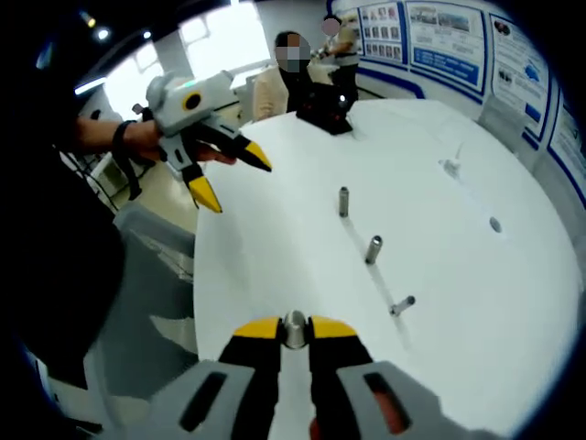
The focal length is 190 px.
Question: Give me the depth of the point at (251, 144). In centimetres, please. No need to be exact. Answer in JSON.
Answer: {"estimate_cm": 24}

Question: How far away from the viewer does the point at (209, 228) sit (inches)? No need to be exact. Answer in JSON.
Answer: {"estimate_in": 14}

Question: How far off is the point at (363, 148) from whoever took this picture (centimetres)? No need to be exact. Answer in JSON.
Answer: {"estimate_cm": 43}

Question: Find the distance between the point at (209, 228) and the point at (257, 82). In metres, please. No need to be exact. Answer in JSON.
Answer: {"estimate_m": 0.93}

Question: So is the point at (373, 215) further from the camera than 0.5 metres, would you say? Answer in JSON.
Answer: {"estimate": false}

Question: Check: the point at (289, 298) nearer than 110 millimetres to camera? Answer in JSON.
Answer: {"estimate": false}

